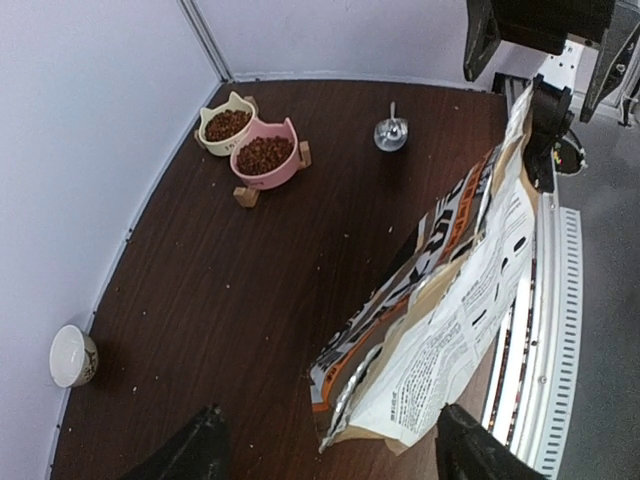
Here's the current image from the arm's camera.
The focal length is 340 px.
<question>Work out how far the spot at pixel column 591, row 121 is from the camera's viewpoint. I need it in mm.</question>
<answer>Around 517 millimeters</answer>
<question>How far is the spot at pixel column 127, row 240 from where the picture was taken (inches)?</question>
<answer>Around 24.9 inches</answer>
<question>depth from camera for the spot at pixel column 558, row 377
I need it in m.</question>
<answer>Around 0.359 meters</answer>
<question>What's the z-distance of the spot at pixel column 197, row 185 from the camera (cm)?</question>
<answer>Around 64.4 centimeters</answer>
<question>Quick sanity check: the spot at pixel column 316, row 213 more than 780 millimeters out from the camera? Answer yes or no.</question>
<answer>No</answer>
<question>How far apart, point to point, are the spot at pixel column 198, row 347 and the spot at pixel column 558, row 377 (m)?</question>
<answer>Around 0.533 meters</answer>
